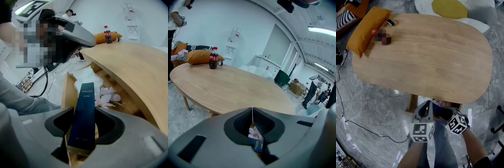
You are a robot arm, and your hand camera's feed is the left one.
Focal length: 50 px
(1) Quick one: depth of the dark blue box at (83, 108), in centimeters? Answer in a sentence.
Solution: Measured from the camera, the dark blue box at (83, 108) is 10.6 centimeters away.
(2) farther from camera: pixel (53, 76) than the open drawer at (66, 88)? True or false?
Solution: true
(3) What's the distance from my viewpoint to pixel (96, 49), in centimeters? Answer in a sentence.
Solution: Pixel (96, 49) lies at roughly 27.4 centimeters from the camera.
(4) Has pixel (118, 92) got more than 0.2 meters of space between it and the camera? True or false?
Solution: false
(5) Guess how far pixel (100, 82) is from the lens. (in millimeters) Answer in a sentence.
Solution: Along the camera's viewing axis, pixel (100, 82) is 174 millimeters out.
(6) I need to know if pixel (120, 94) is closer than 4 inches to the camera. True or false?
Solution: false
